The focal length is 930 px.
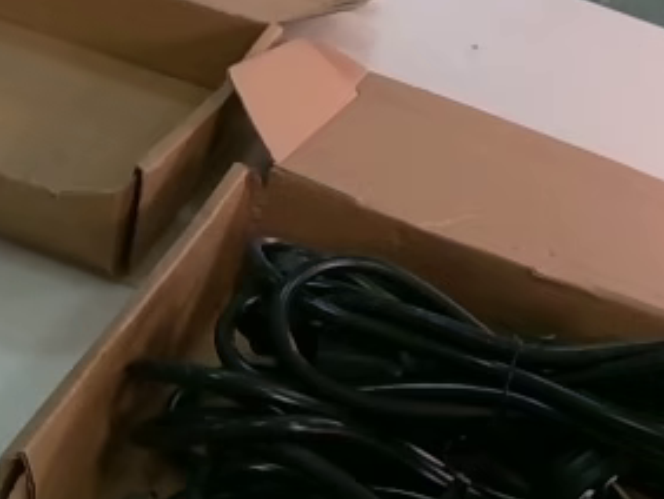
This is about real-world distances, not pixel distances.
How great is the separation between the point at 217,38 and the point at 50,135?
4.20 inches

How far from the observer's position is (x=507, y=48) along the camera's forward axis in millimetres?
683

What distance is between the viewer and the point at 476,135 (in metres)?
0.531

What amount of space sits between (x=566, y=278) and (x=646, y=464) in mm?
100

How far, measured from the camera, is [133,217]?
1.264 feet

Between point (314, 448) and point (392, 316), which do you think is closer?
point (314, 448)

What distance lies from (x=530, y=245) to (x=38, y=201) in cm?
20.5

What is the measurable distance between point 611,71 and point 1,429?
523 millimetres

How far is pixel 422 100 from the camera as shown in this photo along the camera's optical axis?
0.564 metres

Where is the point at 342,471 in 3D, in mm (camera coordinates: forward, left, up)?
(283, -4, -64)

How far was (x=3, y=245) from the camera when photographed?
403mm

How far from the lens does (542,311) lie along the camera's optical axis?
391 mm

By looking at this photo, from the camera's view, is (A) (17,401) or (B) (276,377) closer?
(B) (276,377)

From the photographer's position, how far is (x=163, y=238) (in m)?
0.420

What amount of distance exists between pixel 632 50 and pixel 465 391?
1.724 feet

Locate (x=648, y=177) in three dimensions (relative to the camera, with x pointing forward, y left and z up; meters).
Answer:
(0.554, -0.196, 0.044)

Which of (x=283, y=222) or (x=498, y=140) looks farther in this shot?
(x=498, y=140)

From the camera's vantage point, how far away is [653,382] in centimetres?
32.7

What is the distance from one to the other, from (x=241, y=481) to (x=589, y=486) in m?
0.109

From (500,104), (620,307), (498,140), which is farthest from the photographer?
(500,104)

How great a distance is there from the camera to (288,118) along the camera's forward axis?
43.8 cm

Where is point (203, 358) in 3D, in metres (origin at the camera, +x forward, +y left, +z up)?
(0.371, 0.048, -0.041)

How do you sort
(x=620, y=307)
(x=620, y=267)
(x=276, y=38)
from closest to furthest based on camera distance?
(x=620, y=307) → (x=620, y=267) → (x=276, y=38)
